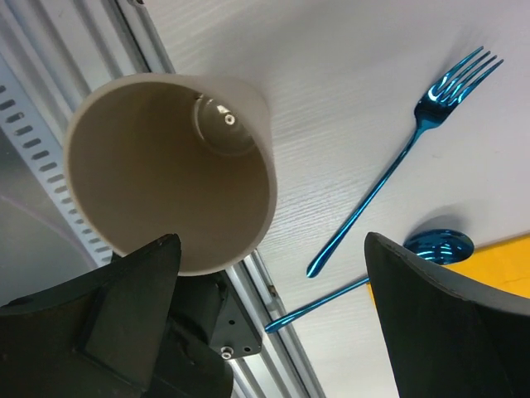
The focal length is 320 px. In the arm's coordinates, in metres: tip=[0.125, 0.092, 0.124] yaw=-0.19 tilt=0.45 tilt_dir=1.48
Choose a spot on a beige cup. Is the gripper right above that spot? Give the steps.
Beige cup: at (164, 157)
Spot straight below the gripper: (280, 163)
Error right in the picture ≈ -0.068 m
Error up in the picture ≈ 0.021 m
Picture right, in the arm's axes = (cos(yaw), sin(yaw)) = (cos(-0.19), sin(-0.19)) = (0.982, -0.189)
Picture up, in the arm's axes = (-sin(yaw), cos(yaw)) = (0.189, 0.982)
Move = error right × picture right + error up × picture up = -0.068 × (0.982, -0.189) + 0.021 × (0.189, 0.982) = (-0.063, 0.033) m
New position = tip + move = (0.125, 0.092) + (-0.063, 0.033) = (0.062, 0.125) m
Length of the move = √((-0.063)² + 0.033²) = 0.071 m
Lined up (within 0.02 m)? 0.071 ≥ 0.02, so no
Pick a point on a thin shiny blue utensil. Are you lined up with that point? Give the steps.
Thin shiny blue utensil: at (453, 87)
Spot straight below the gripper: (280, 163)
Error right in the picture ≈ 0.118 m
Error up in the picture ≈ 0.056 m
Picture right, in the arm's axes = (cos(yaw), sin(yaw)) = (cos(-0.19), sin(-0.19)) = (0.982, -0.189)
Picture up, in the arm's axes = (-sin(yaw), cos(yaw)) = (0.189, 0.982)
Move = error right × picture right + error up × picture up = 0.118 × (0.982, -0.189) + 0.056 × (0.189, 0.982) = (0.126, 0.033) m
New position = tip + move = (0.125, 0.092) + (0.126, 0.033) = (0.251, 0.125) m
Length of the move = √(0.126² + 0.033²) = 0.130 m
Lined up (within 0.02 m)? 0.130 ≥ 0.02, so no
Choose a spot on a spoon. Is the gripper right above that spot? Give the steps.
Spoon: at (440, 246)
Spot straight below the gripper: (280, 163)
Error right in the picture ≈ 0.126 m
Error up in the picture ≈ -0.061 m
Picture right, in the arm's axes = (cos(yaw), sin(yaw)) = (cos(-0.19), sin(-0.19)) = (0.982, -0.189)
Picture up, in the arm's axes = (-sin(yaw), cos(yaw)) = (0.189, 0.982)
Move = error right × picture right + error up × picture up = 0.126 × (0.982, -0.189) + (-0.061) × (0.189, 0.982) = (0.112, -0.084) m
New position = tip + move = (0.125, 0.092) + (0.112, -0.084) = (0.237, 0.008) m
Length of the move = √(0.112² + (-0.084)²) = 0.140 m
Lined up (within 0.02 m)? 0.140 ≥ 0.02, so no
